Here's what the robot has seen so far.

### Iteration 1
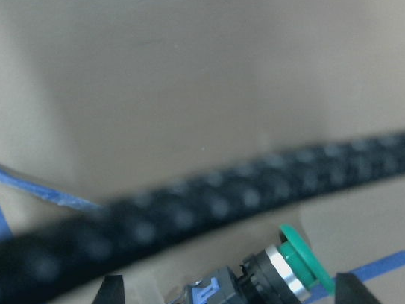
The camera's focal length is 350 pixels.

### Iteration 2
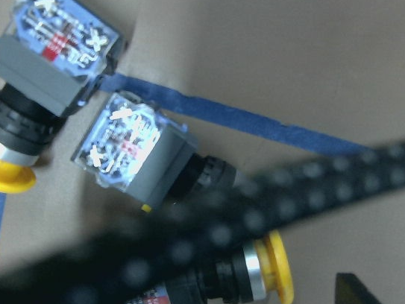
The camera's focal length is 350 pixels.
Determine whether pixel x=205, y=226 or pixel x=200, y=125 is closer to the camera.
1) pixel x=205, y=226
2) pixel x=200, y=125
1) pixel x=205, y=226
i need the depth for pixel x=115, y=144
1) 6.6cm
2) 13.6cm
2) 13.6cm
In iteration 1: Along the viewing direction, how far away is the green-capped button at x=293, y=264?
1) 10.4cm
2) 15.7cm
2) 15.7cm
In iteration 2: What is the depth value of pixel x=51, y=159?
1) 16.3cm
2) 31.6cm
1) 16.3cm
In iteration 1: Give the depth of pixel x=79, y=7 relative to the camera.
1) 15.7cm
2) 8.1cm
1) 15.7cm
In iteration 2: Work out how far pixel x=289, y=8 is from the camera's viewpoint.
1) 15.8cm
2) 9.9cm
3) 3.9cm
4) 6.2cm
1) 15.8cm
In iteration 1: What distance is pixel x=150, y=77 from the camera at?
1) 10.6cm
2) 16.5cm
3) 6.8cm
2) 16.5cm
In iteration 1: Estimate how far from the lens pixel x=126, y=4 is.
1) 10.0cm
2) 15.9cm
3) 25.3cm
2) 15.9cm
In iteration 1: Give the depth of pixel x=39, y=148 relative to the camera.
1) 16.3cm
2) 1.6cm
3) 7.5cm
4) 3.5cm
1) 16.3cm
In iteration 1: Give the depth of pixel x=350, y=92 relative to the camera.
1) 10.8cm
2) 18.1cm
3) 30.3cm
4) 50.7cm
2) 18.1cm
